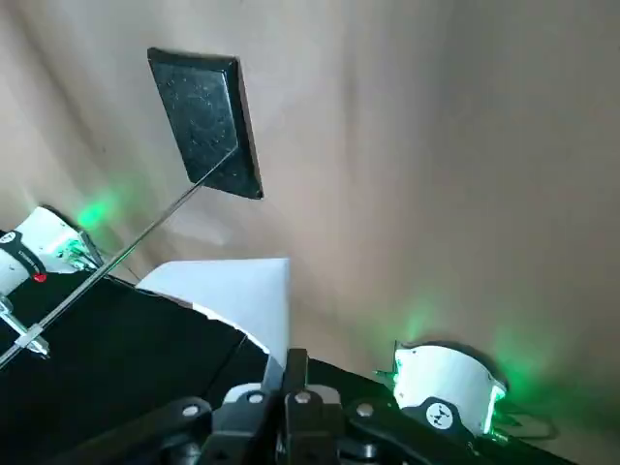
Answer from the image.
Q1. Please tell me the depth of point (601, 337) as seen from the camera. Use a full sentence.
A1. Along the camera's viewing axis, point (601, 337) is 474 mm out.

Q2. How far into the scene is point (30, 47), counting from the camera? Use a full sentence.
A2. The estimated depth of point (30, 47) from the camera is 584 mm.

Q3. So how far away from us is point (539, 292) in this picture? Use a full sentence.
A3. From the look of it, point (539, 292) is 469 mm from the camera.

